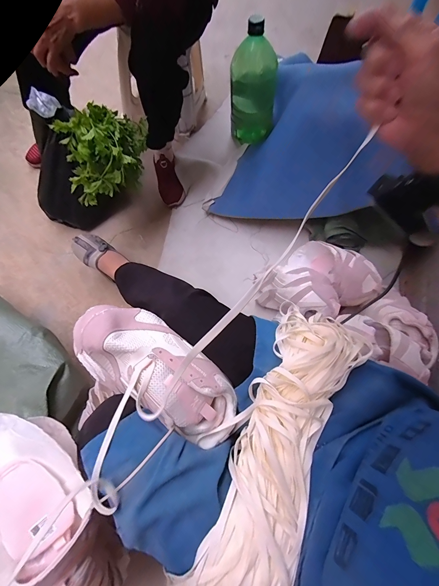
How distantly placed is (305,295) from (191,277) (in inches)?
14.36

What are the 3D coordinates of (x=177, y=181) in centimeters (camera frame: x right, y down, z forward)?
(-14.6, -38.6, 94.4)

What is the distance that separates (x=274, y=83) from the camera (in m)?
0.990

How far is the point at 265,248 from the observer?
0.905 m

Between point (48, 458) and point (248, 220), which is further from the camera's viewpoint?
point (248, 220)

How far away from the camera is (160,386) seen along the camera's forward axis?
35.2 centimetres

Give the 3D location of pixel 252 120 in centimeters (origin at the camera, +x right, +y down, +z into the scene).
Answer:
(12.4, -65.7, 103.8)

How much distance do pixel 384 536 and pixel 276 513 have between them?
0.365 ft

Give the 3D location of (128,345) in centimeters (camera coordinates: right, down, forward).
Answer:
(-11.9, 6.9, 35.8)

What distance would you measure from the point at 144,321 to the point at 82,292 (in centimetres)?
49.9

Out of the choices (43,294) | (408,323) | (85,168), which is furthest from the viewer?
(43,294)

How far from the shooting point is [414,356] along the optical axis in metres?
0.525

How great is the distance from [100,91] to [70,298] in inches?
44.26

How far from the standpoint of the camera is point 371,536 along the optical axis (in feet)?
0.729

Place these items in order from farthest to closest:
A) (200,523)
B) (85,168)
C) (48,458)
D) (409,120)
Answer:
1. (85,168)
2. (48,458)
3. (200,523)
4. (409,120)

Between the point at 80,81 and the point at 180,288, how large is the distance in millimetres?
1326

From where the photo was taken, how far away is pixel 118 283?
0.723m

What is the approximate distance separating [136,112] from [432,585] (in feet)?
4.368

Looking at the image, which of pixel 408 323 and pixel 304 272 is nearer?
pixel 408 323

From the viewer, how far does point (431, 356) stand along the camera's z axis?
0.565 meters

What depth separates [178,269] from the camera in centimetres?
86.8

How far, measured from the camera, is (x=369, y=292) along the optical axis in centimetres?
66.1

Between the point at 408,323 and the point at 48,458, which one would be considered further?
the point at 408,323
